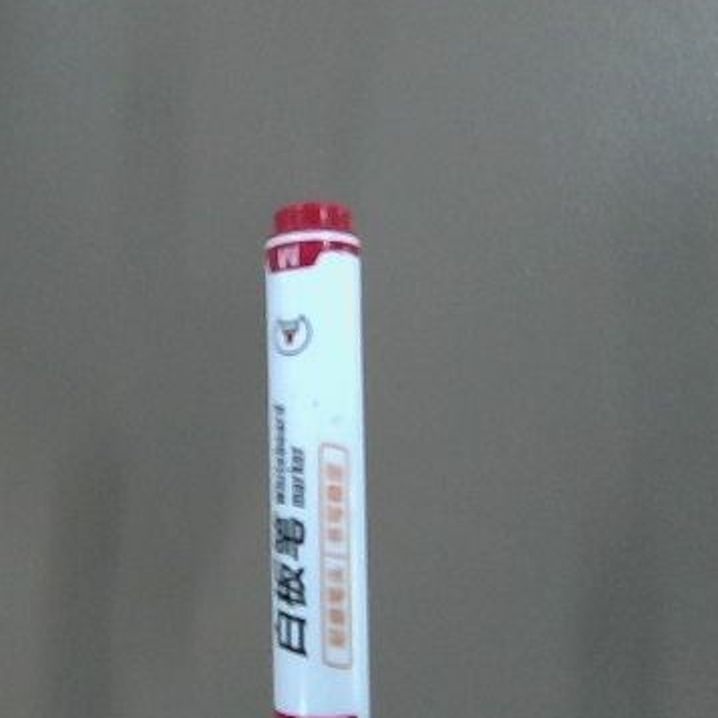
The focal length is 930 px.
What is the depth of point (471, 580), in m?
0.24
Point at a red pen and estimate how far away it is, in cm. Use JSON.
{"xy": [314, 558], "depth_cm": 13.1}
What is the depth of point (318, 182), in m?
0.25
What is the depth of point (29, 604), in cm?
23.7
